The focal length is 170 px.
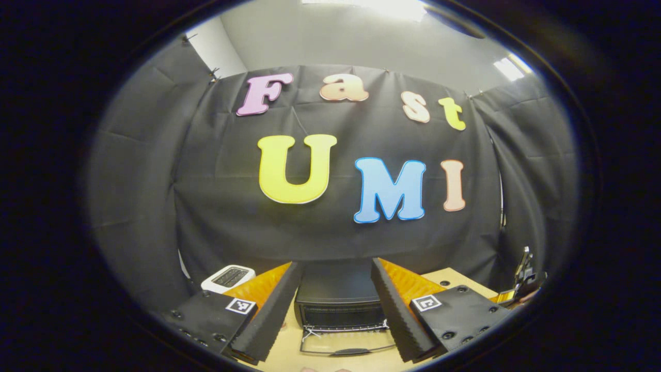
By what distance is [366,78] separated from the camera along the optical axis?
0.730m

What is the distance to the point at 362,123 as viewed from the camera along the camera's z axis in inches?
28.37

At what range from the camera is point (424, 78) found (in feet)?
2.352

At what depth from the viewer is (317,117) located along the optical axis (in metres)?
0.718

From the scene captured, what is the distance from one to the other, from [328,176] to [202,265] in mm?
900

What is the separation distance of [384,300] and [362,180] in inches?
25.11

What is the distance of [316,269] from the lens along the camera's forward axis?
0.538 m

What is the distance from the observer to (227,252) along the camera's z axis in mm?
650

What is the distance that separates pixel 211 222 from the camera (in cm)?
63.7

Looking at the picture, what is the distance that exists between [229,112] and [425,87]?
117.5 cm

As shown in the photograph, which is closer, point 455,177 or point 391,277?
point 391,277

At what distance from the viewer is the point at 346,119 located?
722mm

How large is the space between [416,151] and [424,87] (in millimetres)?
533

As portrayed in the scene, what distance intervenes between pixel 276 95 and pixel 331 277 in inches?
38.77

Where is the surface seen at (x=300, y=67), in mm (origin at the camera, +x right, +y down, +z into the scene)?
(-190, -840, 726)

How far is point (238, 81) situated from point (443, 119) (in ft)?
4.204

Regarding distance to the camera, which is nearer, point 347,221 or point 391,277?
point 391,277

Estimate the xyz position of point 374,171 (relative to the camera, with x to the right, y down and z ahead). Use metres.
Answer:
(0.187, -0.092, 0.708)

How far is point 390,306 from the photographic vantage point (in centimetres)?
7.6

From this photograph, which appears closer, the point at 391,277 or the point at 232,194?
the point at 391,277

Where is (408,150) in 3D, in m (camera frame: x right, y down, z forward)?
(0.374, -0.220, 0.727)
